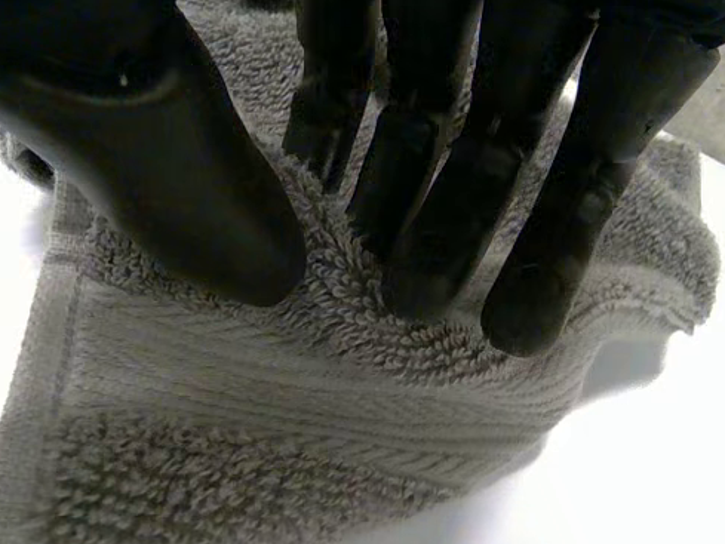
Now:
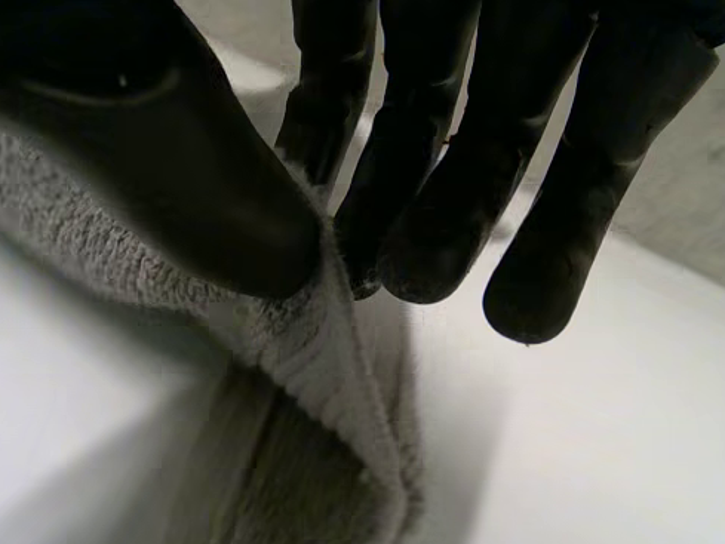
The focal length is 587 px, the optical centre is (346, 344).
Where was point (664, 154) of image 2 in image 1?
out of view
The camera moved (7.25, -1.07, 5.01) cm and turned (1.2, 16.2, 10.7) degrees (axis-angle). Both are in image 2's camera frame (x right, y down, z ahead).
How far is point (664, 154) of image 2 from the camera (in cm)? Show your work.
Same point in image 1: out of view, so can't triangulate
Depth ≈ 56.5 cm
